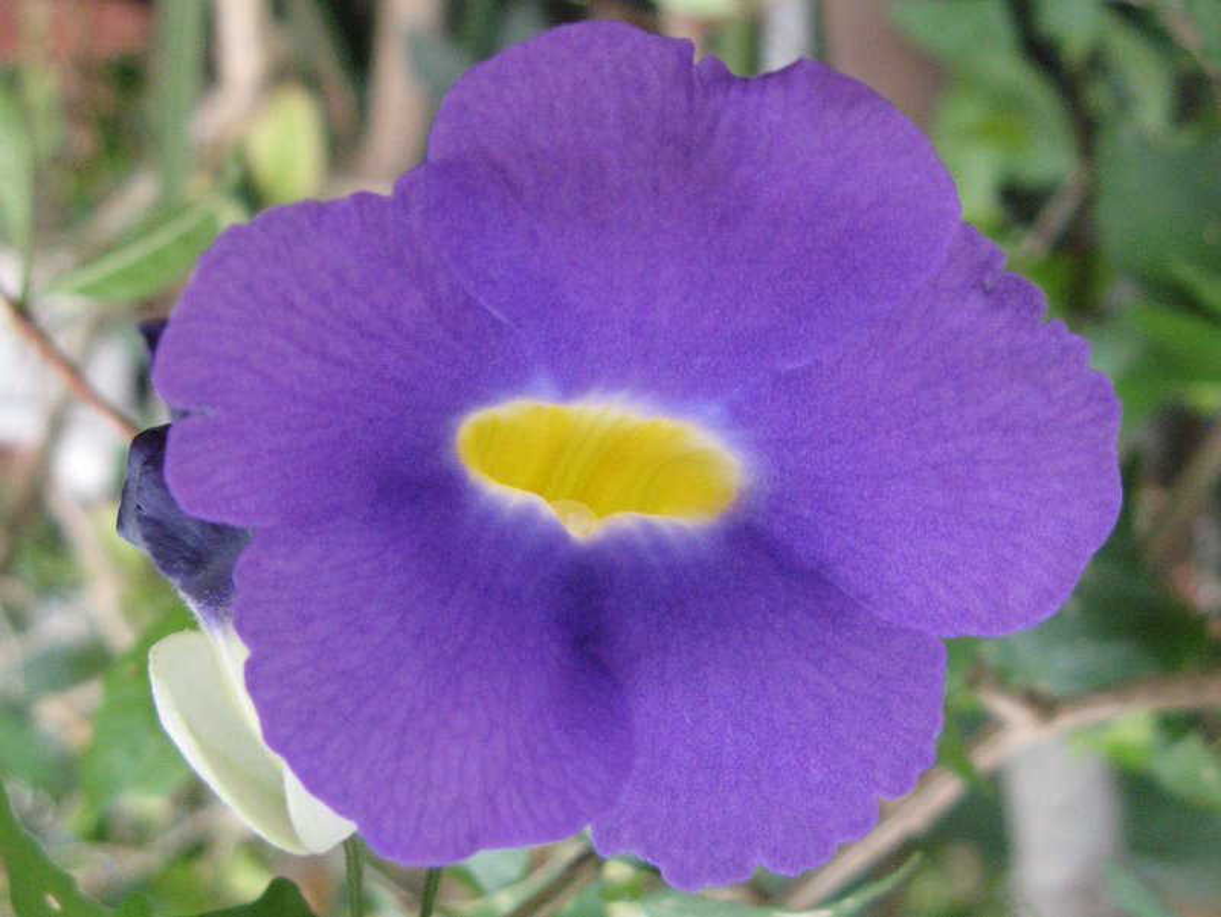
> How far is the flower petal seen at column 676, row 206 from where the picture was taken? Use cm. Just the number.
9.7
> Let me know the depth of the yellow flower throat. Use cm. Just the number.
11.6
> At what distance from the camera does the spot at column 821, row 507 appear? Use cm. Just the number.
10.9
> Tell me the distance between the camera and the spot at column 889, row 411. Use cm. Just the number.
10.3
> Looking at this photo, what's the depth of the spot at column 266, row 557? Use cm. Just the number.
9.8
